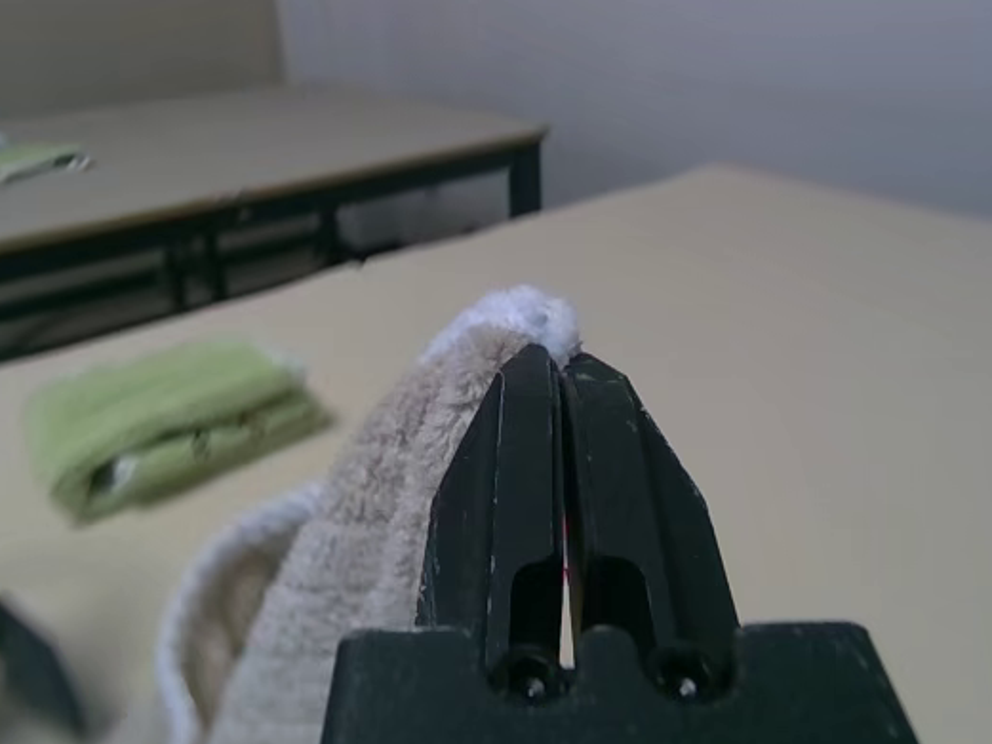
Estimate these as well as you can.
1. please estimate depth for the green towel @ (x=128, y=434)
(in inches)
It's about 17.7 inches away.
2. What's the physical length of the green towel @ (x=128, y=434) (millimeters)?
Roughly 170 millimeters.
